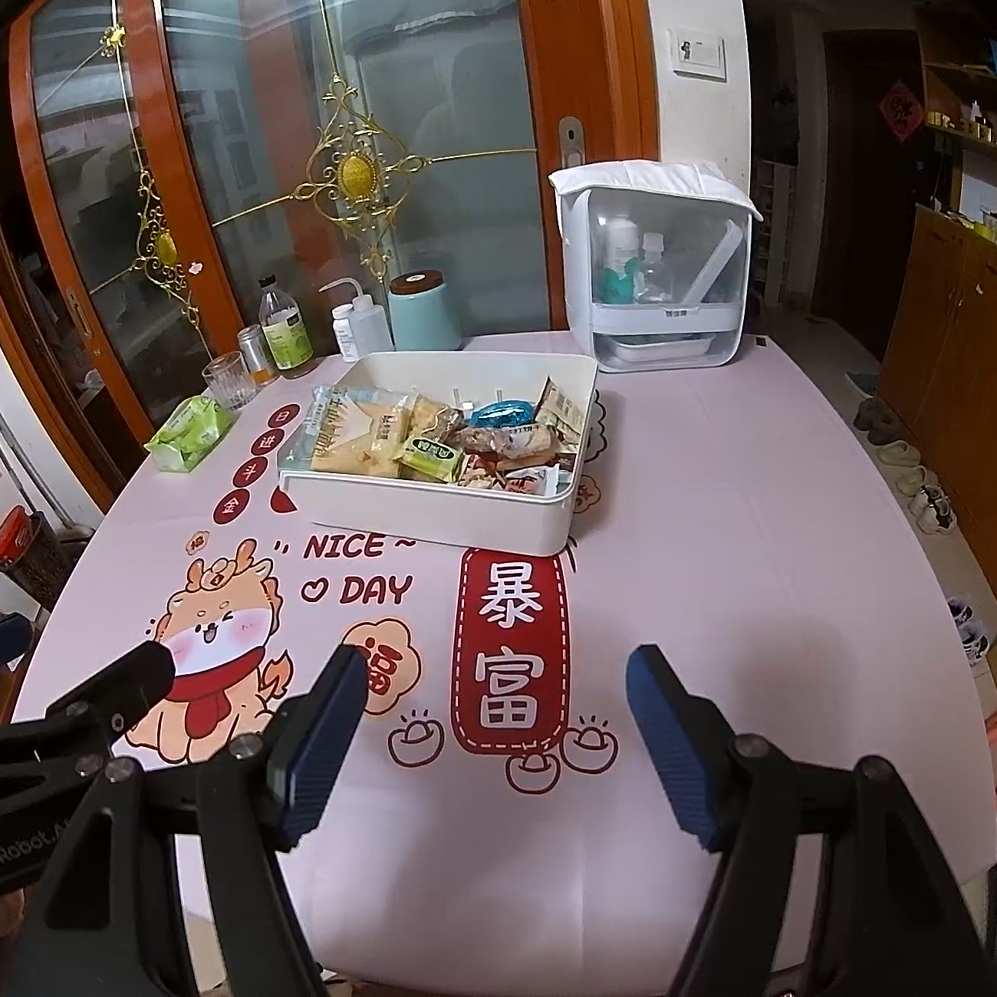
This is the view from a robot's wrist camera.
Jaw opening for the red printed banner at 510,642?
Roughly 93mm
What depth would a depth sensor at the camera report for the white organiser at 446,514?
Roughly 409mm
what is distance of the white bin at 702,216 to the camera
Roughly 468mm
